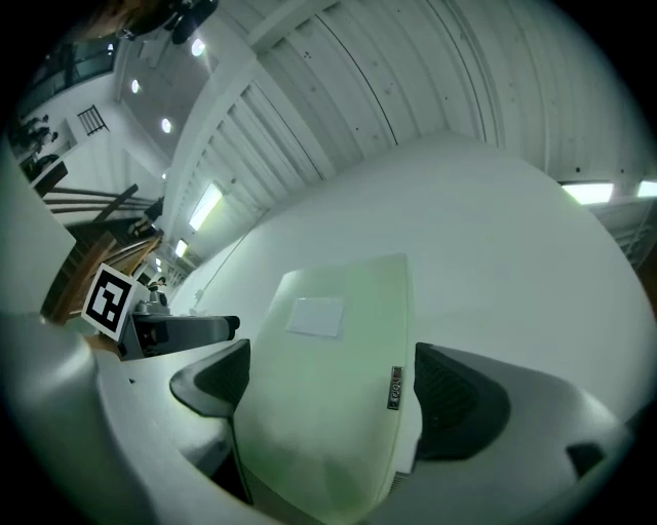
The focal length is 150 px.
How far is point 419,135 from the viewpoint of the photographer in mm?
901

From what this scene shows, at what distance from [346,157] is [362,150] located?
0.155 meters

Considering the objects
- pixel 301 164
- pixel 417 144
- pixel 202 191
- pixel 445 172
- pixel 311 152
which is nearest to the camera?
pixel 445 172

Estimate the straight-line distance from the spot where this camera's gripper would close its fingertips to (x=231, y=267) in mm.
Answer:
1209

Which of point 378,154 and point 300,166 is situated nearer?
point 378,154

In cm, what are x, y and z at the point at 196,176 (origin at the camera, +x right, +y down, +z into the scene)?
(-188.5, -122.6, 165.8)

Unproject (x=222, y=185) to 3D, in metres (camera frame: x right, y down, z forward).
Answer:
(-1.397, -1.020, 1.692)

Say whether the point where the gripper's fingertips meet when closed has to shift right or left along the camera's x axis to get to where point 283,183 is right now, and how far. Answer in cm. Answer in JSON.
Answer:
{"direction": "left", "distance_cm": 47.2}

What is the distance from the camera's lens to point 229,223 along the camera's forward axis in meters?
2.208

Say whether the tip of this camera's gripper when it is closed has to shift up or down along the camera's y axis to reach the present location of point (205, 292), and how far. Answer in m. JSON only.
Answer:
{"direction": "down", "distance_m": 0.199}

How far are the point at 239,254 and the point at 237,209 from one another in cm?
120.1

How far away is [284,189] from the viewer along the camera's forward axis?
1.596m

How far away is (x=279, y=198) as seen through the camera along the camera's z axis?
67.04 inches

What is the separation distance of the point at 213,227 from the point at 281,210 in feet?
6.374

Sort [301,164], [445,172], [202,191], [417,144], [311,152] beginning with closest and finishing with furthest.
[445,172] < [417,144] < [311,152] < [301,164] < [202,191]

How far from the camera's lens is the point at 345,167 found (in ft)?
4.067

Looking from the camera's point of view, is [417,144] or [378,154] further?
[378,154]

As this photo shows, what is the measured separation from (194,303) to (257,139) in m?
1.646

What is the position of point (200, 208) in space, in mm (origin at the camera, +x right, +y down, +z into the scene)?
(-1635, -689, 1605)

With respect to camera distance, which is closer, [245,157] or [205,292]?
[205,292]

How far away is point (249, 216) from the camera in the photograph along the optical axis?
2030 millimetres

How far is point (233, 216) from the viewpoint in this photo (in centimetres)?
208.9

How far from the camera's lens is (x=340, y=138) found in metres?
1.094

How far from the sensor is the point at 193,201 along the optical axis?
6.637 ft

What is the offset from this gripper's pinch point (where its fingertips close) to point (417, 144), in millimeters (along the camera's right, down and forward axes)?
(604, -847, 700)

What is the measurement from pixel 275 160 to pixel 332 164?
0.673m

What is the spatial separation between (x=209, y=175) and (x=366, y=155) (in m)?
1.980
